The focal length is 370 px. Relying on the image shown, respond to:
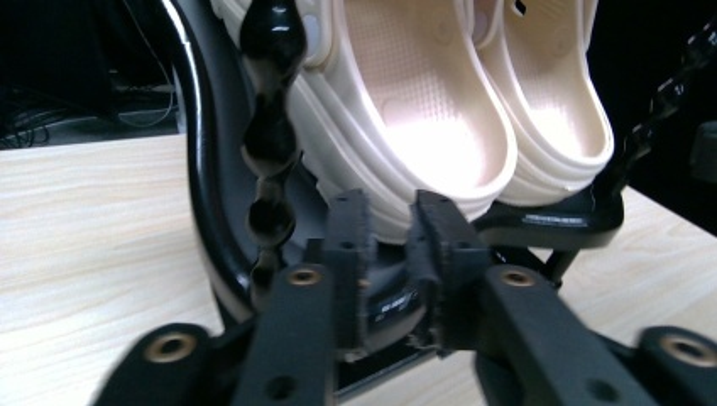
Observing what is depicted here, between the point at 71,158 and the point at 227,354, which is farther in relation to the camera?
the point at 71,158

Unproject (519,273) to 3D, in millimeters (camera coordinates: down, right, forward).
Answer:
(14, 32, 73)

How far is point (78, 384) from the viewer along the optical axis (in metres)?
0.209

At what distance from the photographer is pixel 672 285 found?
353 millimetres

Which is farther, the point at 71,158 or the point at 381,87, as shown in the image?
the point at 71,158

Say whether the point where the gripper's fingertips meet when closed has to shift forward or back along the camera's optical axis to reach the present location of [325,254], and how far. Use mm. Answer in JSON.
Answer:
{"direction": "back", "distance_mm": 34}

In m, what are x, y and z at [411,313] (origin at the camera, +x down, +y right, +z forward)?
(0.046, 0.022, 0.152)

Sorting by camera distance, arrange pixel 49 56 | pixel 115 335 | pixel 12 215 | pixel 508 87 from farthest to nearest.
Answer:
1. pixel 49 56
2. pixel 12 215
3. pixel 115 335
4. pixel 508 87

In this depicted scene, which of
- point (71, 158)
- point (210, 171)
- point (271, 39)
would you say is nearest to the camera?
point (271, 39)

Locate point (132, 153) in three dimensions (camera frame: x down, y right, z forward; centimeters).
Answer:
(-5.5, -24.6, 39.7)

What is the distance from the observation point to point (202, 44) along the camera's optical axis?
199 mm

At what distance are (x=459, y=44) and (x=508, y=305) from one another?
15.0 centimetres

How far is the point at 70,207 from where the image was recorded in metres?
0.318

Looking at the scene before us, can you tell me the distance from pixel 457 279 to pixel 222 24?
0.206 metres

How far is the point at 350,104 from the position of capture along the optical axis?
0.154m

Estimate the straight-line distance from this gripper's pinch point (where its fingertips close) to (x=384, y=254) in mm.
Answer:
62

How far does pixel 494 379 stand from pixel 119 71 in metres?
2.174

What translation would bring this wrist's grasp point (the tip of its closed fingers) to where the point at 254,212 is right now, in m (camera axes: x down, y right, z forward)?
(-0.005, -0.043, 0.004)

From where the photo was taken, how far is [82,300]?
0.251 meters

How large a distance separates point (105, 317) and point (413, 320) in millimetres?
214

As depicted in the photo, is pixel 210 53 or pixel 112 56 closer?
pixel 210 53

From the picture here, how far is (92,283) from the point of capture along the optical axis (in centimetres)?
26.2

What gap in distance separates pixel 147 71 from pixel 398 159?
79.35 inches

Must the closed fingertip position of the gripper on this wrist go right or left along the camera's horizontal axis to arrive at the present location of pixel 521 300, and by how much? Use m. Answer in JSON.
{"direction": "right", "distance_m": 0.019}

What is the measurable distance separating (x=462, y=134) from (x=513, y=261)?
18.7 centimetres

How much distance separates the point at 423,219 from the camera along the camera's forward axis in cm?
9.8

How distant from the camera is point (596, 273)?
1.150 feet
